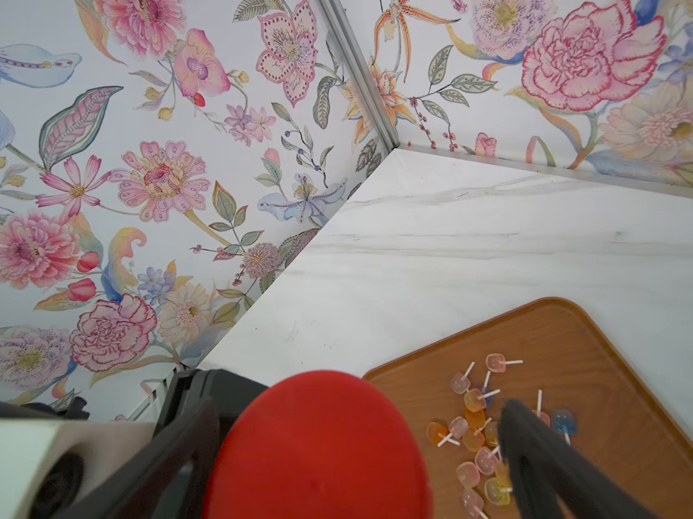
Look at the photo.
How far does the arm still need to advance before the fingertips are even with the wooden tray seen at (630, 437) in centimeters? 11.4 centimeters
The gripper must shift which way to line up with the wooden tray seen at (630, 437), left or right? Right
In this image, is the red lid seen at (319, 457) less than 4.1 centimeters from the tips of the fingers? Yes
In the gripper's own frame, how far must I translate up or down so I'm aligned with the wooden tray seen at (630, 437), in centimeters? 17.8 centimeters down
